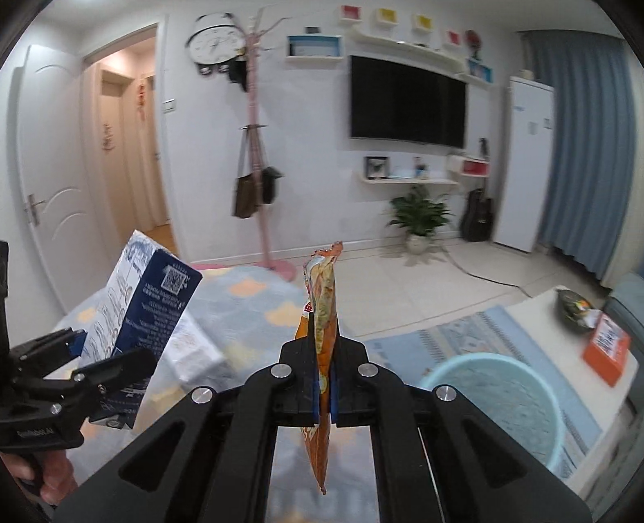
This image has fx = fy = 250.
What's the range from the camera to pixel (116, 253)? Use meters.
I'd estimate 1.799 meters.
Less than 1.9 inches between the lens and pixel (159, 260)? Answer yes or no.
no
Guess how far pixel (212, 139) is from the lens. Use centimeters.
141.4 centimeters from the camera.
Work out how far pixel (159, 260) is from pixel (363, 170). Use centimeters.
Roughly 181.2 centimeters in a straight line.
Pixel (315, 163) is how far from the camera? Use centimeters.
The camera is 165.4 centimeters from pixel (315, 163).
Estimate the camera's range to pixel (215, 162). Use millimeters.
I'd estimate 1492 millimeters.
